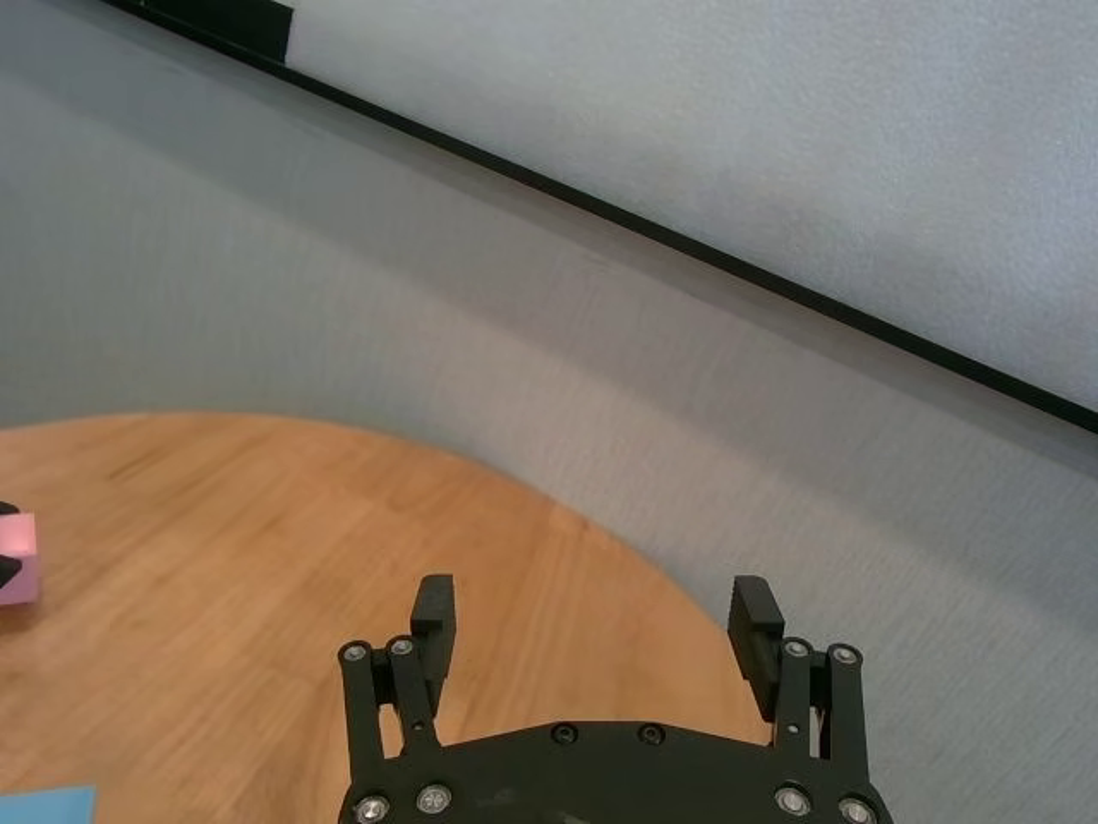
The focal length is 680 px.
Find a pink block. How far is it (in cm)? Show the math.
Pixel: (18, 527)
Edges: (19, 514), (19, 603)
Size in the image = 603 - 514 = 89 px
Physical size ~ 4.2 cm
Depth = focal length * physical size / size in the image = 680 * 4.2 / 89 = 32.1 cm
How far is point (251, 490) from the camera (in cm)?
46.2
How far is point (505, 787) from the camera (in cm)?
10.1
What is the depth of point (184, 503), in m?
0.43
